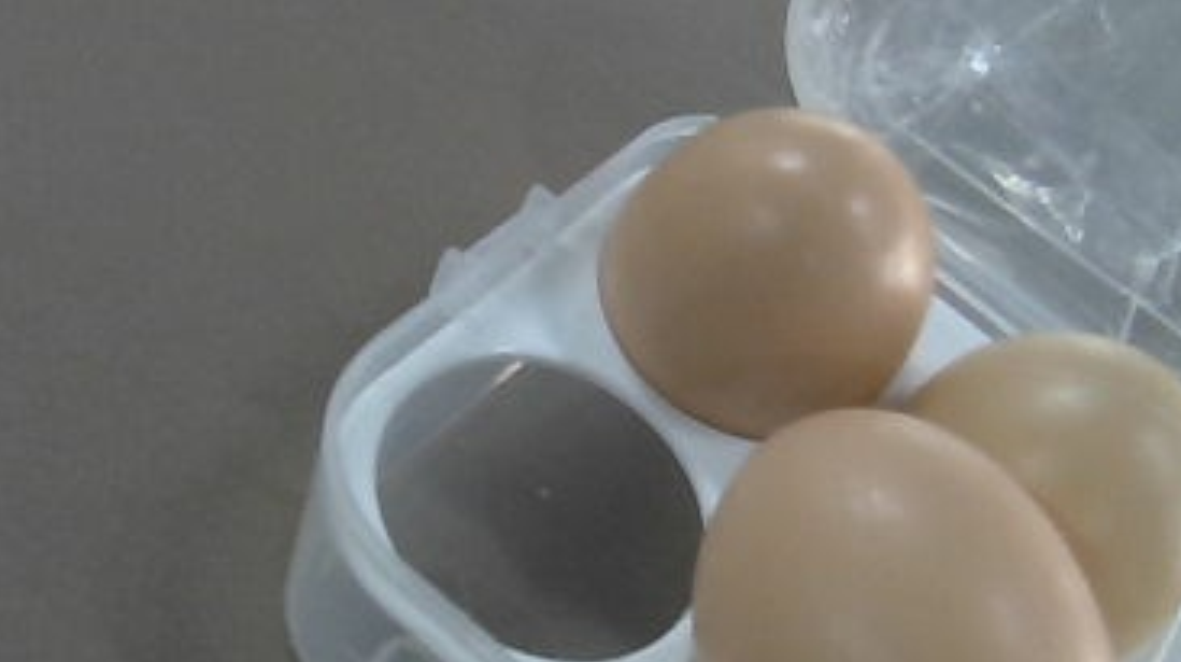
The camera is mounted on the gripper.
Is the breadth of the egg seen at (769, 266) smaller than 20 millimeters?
No

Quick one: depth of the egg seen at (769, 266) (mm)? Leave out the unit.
179

